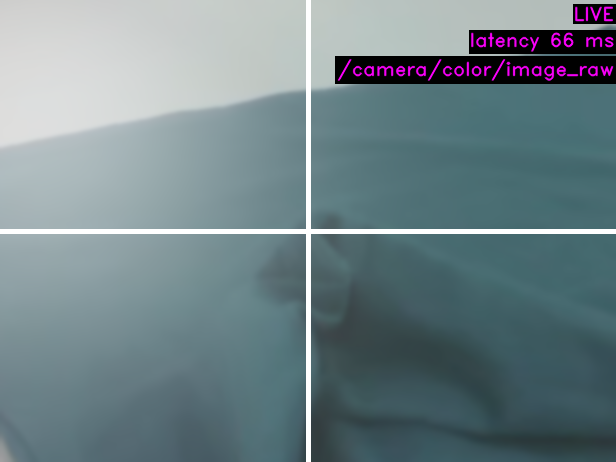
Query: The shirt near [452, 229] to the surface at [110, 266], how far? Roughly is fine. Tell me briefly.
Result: I'd say 0.15 m.
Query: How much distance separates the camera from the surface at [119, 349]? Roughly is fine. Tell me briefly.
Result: I'd estimate 0.35 m.
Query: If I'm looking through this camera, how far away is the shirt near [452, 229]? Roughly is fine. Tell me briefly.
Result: Close to 0.45 m.
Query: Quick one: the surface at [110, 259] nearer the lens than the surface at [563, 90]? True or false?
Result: true
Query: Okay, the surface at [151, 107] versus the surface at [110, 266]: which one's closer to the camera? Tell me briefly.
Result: The surface at [110, 266] is nearer.
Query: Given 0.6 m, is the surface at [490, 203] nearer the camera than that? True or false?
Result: true
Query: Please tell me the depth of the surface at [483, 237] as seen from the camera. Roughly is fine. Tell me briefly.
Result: Depth: 0.44 m.
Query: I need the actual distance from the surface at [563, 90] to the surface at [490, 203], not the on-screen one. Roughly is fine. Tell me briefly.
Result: I'd say 0.18 m.
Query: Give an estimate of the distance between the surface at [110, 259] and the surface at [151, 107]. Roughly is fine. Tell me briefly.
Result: Somewhere around 0.20 m.
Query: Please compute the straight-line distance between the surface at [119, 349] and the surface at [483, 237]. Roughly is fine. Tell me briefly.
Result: Approximately 0.17 m.
